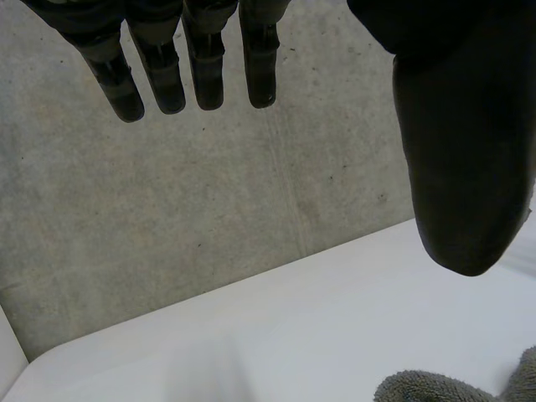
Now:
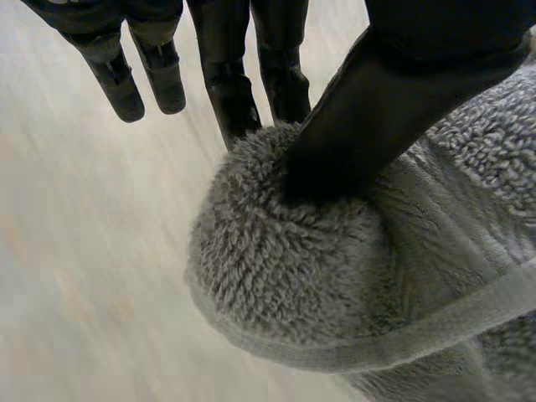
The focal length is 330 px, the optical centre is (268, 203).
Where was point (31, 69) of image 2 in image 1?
out of view
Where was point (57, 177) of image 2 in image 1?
out of view
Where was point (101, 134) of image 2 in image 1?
out of view
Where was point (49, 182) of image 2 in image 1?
out of view
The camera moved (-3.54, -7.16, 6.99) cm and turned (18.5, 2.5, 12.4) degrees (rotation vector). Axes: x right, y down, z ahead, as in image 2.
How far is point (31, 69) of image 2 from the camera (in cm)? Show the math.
Same point in image 1: out of view, so can't triangulate
Depth by eye ≈ 55.4 cm
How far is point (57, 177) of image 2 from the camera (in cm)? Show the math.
Same point in image 1: out of view, so can't triangulate
Depth by eye ≈ 53.3 cm
